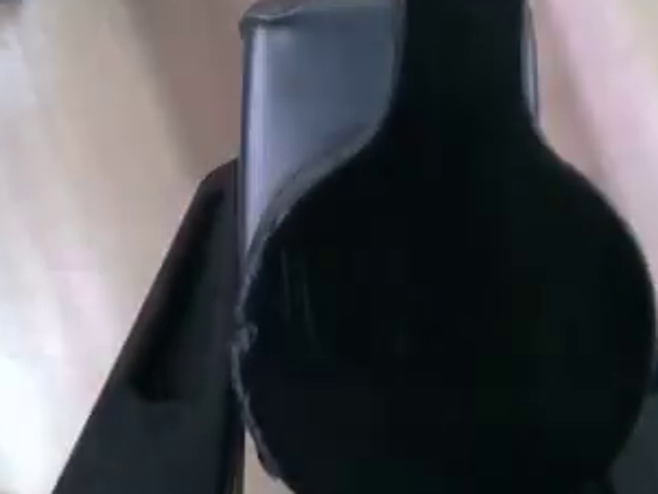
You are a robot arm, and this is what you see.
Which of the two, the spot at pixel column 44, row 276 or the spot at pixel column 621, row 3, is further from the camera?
The spot at pixel column 44, row 276.
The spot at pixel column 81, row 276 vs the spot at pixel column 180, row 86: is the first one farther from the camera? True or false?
False.
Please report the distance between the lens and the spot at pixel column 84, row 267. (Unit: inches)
15.6 inches.
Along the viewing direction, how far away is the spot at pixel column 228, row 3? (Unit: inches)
19.4 inches.
